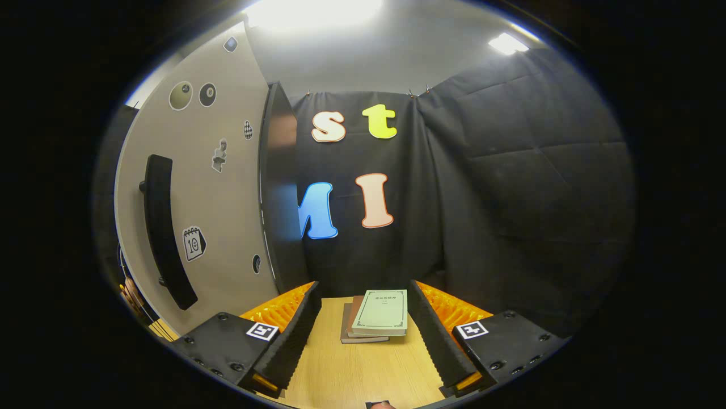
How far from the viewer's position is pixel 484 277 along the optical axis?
1.805 ft

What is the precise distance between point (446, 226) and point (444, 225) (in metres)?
0.019

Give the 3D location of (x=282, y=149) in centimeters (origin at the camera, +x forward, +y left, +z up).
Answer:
(47.1, 24.5, 19.8)

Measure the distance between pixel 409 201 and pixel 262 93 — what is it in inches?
31.70

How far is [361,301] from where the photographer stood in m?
0.640

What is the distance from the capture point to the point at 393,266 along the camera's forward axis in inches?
34.87

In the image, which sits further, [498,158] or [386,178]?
[386,178]

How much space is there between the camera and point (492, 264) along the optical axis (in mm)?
531

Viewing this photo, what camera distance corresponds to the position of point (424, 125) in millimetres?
864

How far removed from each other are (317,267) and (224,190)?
2.416 ft

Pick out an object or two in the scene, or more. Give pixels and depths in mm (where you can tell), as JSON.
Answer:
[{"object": "door", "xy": [227, 187], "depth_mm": 234}, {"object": "wooden table", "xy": [351, 375]}]

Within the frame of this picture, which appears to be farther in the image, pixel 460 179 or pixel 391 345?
pixel 460 179

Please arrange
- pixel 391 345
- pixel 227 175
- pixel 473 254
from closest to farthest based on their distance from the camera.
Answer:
pixel 227 175 → pixel 391 345 → pixel 473 254

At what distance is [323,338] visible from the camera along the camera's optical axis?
47.5cm

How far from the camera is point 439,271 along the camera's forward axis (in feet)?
2.631

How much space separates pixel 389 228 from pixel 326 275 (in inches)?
16.86

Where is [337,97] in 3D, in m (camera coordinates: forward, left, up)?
(0.933, 0.171, 0.792)

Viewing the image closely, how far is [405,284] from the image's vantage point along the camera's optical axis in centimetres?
88.1
